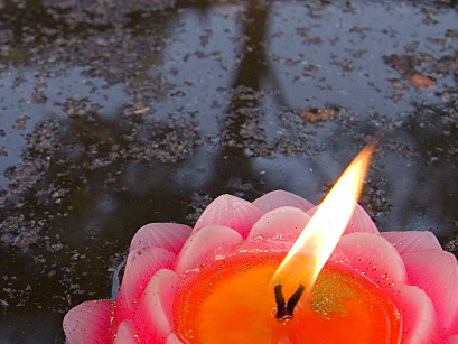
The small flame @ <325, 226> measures 0.8 centimetres across.
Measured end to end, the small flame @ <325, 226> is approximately 3.9 centimetres.
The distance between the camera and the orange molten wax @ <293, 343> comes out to 28.6 centimetres.
